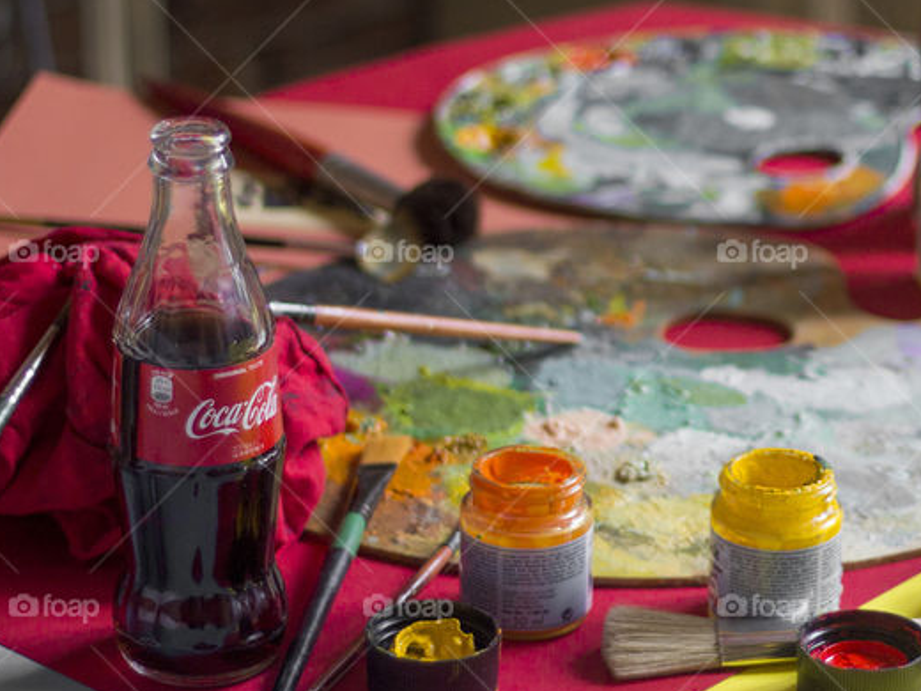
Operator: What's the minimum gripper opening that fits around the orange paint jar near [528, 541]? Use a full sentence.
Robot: The real-world width of the orange paint jar near [528, 541] is close to 4.6 cm.
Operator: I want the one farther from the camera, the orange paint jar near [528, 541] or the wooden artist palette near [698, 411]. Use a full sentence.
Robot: Comparing the wooden artist palette near [698, 411] and the orange paint jar near [528, 541], the more distant object is the wooden artist palette.
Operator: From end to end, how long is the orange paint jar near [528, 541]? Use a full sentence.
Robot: The object referred to as the orange paint jar near [528, 541] is roughly 7.0 cm long.
